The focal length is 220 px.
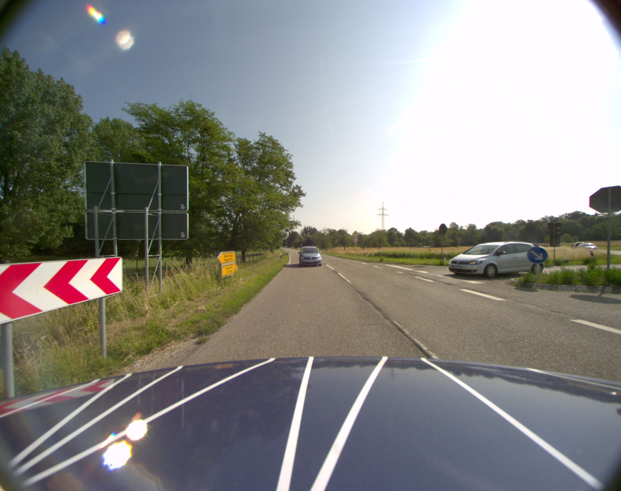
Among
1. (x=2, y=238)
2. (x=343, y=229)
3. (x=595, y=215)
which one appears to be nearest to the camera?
(x=595, y=215)

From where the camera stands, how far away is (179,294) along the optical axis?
624 cm

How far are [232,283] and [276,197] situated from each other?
1531 centimetres

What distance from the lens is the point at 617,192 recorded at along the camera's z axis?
740 centimetres

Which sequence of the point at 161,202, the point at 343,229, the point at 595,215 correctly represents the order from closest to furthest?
the point at 161,202 → the point at 595,215 → the point at 343,229

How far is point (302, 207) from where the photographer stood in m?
34.6

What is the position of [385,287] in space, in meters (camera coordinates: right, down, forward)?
(2.81, 1.52, 8.31)

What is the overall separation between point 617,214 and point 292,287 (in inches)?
456

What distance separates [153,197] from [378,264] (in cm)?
1615

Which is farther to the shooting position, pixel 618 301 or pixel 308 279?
pixel 308 279

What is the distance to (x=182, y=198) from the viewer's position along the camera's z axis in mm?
5670

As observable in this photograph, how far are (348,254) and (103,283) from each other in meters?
30.3

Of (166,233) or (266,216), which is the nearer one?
(166,233)

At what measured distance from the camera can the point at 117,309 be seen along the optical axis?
14.9ft

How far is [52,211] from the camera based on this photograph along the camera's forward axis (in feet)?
117

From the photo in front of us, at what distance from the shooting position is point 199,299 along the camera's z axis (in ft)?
22.5

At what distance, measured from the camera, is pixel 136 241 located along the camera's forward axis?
219 inches

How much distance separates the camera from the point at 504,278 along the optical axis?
1008cm

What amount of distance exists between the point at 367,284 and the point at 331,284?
153 cm

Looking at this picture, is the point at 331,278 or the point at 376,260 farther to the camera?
the point at 376,260

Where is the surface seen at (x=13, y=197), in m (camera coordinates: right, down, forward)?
(-44.31, -7.44, 32.39)

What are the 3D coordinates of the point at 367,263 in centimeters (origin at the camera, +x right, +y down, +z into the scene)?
(518, 142, 2014)

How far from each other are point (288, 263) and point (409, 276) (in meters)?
13.1
